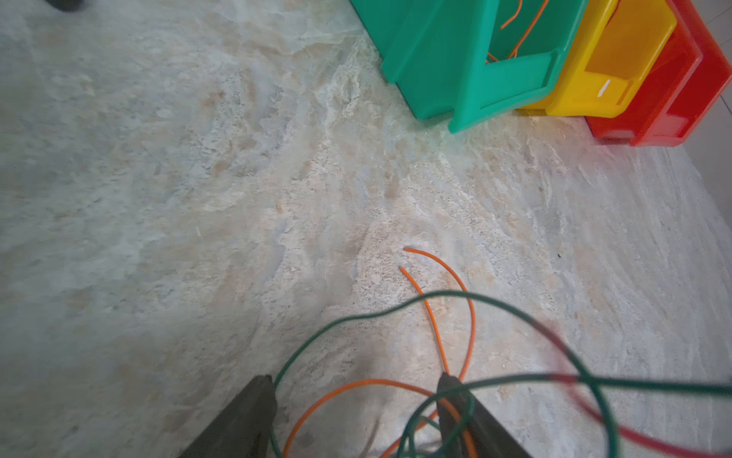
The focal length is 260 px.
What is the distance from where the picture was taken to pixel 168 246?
0.326 ft

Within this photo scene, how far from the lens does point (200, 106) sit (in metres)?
0.119

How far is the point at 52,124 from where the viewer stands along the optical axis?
9.6cm

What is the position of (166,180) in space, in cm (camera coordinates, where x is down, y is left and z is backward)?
(-2.3, 7.8, -10.5)

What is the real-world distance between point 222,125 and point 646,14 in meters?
0.336

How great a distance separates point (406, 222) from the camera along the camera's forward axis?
146mm

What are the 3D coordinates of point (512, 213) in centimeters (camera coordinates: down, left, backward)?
(-1.8, -11.3, -18.5)

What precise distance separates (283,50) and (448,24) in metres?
0.089

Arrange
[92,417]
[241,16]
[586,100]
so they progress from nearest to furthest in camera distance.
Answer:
[92,417], [241,16], [586,100]

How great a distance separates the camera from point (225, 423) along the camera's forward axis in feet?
0.228

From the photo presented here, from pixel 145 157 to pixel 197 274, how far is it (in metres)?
0.051

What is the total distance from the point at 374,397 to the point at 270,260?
7.3 cm

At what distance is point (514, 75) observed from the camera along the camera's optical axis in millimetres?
151

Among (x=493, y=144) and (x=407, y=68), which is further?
(x=493, y=144)

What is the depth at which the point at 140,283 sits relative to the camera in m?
0.093

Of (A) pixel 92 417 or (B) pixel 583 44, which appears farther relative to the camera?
(B) pixel 583 44

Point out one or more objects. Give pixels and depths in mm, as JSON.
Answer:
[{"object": "white label", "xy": [604, 87], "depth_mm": 206}]

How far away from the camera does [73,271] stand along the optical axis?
0.087 m
